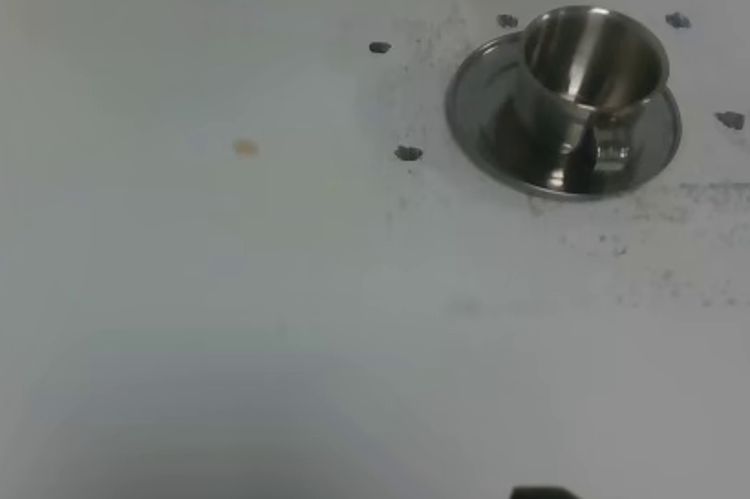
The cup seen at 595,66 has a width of 5.4 centimetres.
